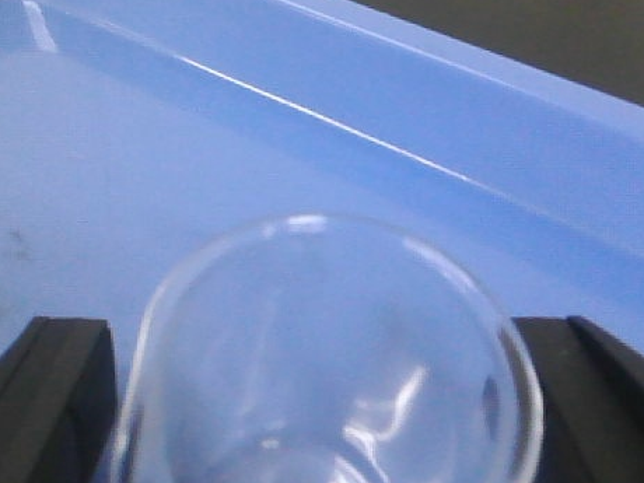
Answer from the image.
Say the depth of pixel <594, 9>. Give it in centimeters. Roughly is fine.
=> ~30 centimeters
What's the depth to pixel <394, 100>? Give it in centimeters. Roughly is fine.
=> ~19 centimeters
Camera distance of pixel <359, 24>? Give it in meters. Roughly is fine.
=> ~0.19 meters
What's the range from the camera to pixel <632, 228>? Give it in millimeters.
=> ~185 millimeters
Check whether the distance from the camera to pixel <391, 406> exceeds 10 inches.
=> No
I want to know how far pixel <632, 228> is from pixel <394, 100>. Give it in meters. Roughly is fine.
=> ~0.07 meters
